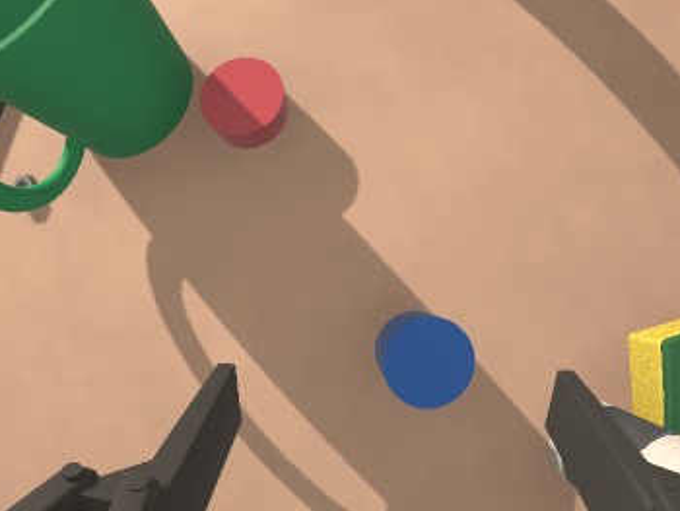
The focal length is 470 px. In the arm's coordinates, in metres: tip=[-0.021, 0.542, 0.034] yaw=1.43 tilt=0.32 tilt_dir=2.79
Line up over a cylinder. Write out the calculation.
Cylinder: pixel (424, 358)
Where the gripper would land: (374, 357)
Gap right in the picture ≈ 0.015 m
Gap up in the picture ≈ 0.005 m
Picture right, in the arm's axes = (cos(yaw), sin(yaw)) = (cos(1.43), sin(1.43)) = (0.140, 0.990)
Picture up, in the arm's axes = (-sin(yaw), cos(yaw)) = (-0.990, 0.140)
Move = gap right × picture right + gap up × picture up = 0.015 × (0.140, 0.990) + 0.005 × (-0.990, 0.140) = (-0.003, 0.016) m
Goal = tip + move = (-0.021, 0.542) + (-0.003, 0.016) = (-0.024, 0.558) m
Length of the move = √((-0.003)² + 0.016²) = 0.016 m
Lined up before the move (within 0.02 m)? 0.016 < 0.02, so yes
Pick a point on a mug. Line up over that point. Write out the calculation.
Mug: pixel (63, 53)
Where the gripper would land: (374, 357)
Gap right in the picture ≈ -0.101 m
Gap up in the picture ≈ 0.100 m
Picture right, in the arm's axes = (cos(yaw), sin(yaw)) = (cos(1.43), sin(1.43)) = (0.140, 0.990)
Picture up, in the arm's axes = (-sin(yaw), cos(yaw)) = (-0.990, 0.140)
Move = gap right × picture right + gap up × picture up = -0.101 × (0.140, 0.990) + 0.100 × (-0.990, 0.140) = (-0.113, -0.086) m
Goal = tip + move = (-0.021, 0.542) + (-0.113, -0.086) = (-0.134, 0.456) m
Length of the move = √((-0.113)² + (-0.086)²) = 0.142 m
Lined up before the move (within 0.02 m)? 0.142 ≥ 0.02, so no
